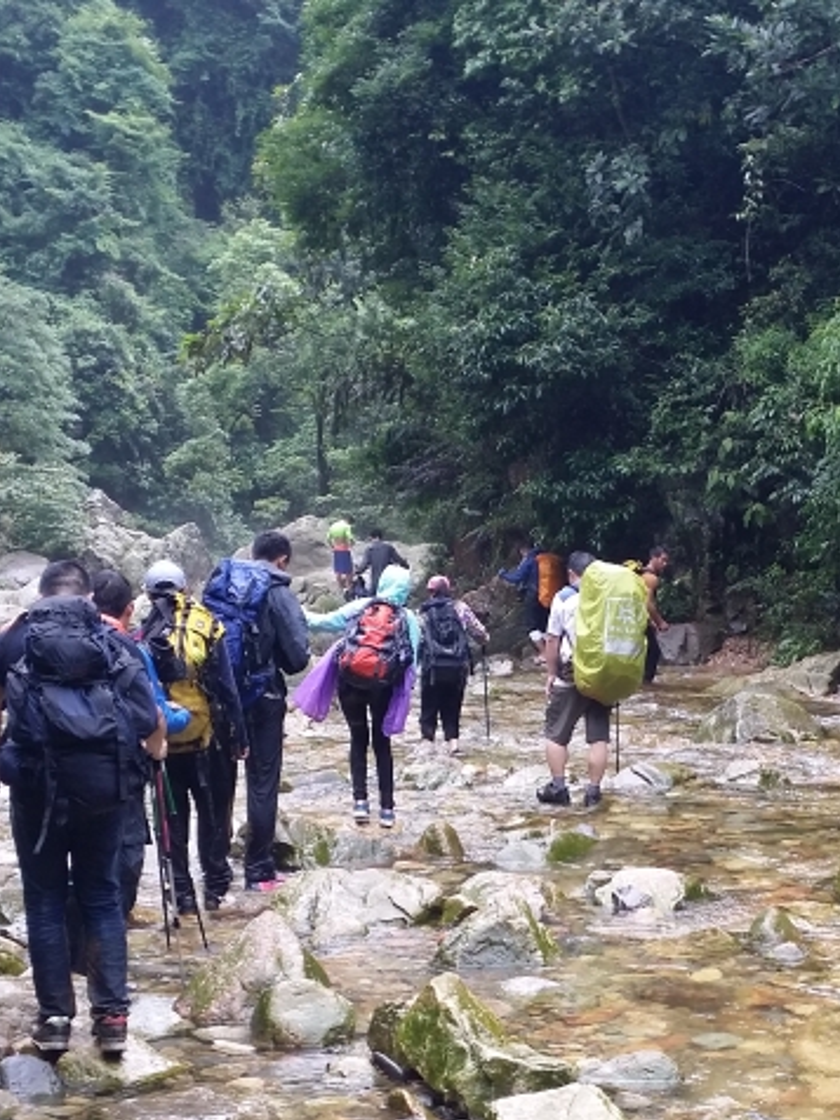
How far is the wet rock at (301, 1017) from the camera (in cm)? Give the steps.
Endpoints: (251, 1017), (353, 1017)
Physical size ≈ 36.3 cm
Apparent size = 353 - 251 = 102 px
Focal length ≈ 1540 px
Distance = focal length · physical size / apparent size = 1540 · 36.3 / 102 = 548.1 cm
